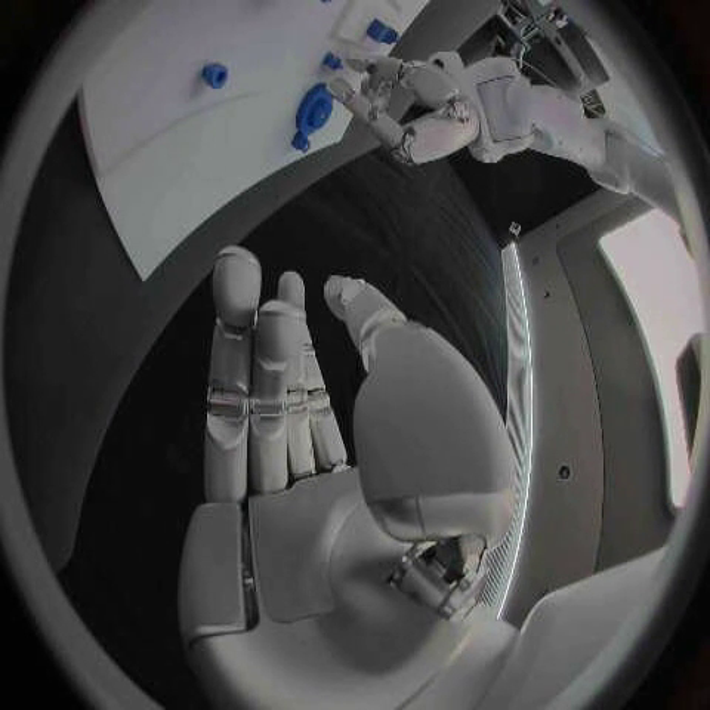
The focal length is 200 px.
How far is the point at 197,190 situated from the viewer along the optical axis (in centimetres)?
12.9

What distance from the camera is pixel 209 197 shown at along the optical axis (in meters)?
0.150

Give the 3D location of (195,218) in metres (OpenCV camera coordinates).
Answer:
(-0.159, -0.112, 0.150)

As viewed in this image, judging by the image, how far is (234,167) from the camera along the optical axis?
0.506ft

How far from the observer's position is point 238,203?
228 millimetres

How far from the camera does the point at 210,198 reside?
154 mm

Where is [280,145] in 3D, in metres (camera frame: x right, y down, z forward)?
(-0.088, -0.211, 0.190)

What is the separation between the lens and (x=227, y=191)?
0.169m

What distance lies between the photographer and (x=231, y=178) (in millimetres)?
161

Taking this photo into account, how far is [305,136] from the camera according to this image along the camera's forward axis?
0.196 meters

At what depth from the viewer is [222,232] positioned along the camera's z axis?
0.233 meters

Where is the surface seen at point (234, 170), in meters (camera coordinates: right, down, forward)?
(-0.123, -0.157, 0.157)
